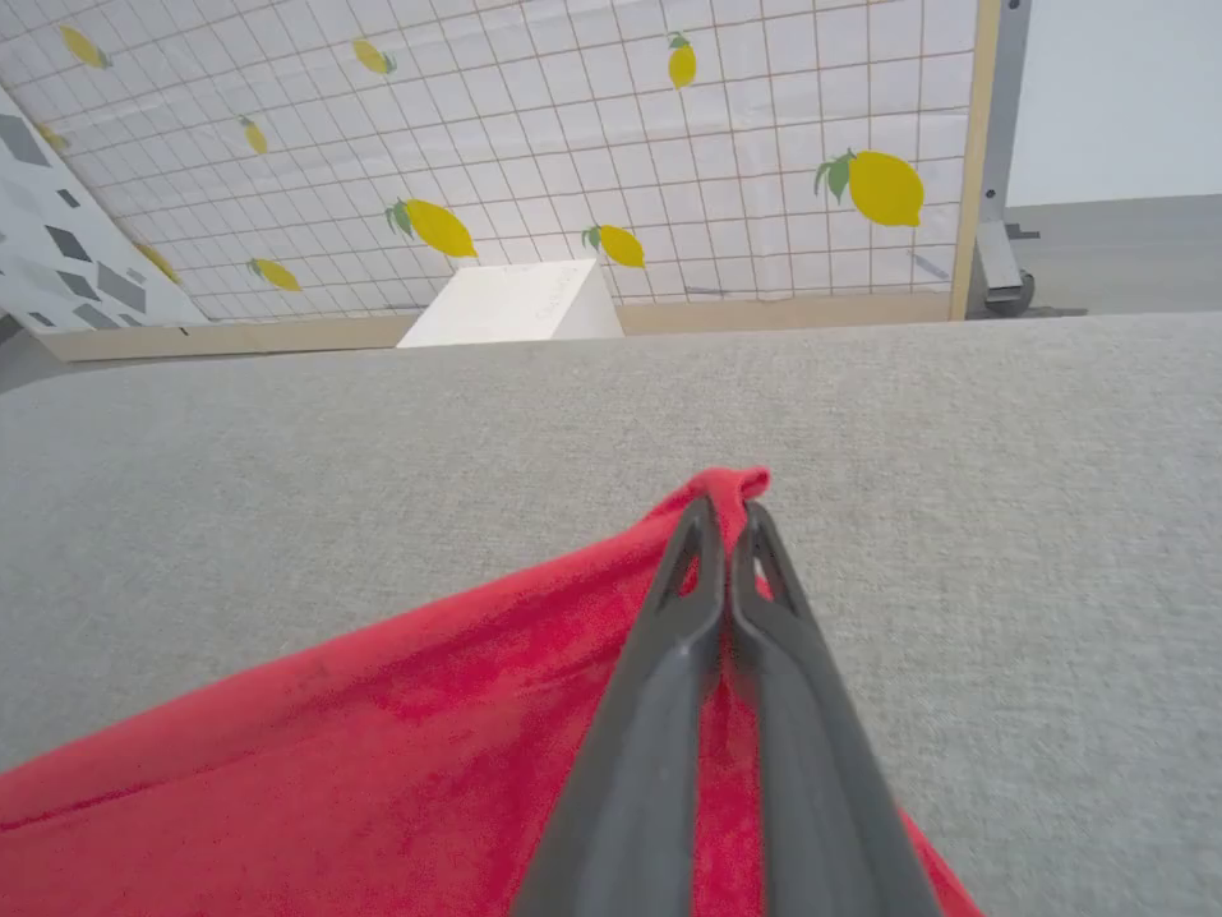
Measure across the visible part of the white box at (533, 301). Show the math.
Real size ~ 24.7 cm
Edges: (428, 307), (610, 297)
Size in pixels = sqrt((610 - 428)**2 + (307 - 297)**2) = 182 px
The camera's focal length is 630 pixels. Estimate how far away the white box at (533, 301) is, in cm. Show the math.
Depth = focal length * real size / size in pixels = 630 * 24.7 / 182 = 85.5 cm
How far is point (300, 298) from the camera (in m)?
1.028
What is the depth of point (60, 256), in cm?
107.3
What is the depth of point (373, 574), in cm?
23.9
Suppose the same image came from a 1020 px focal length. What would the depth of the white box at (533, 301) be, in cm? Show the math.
Depth = focal length * real size / size in pixels = 1020 * 24.7 / 182 = 138.4 cm
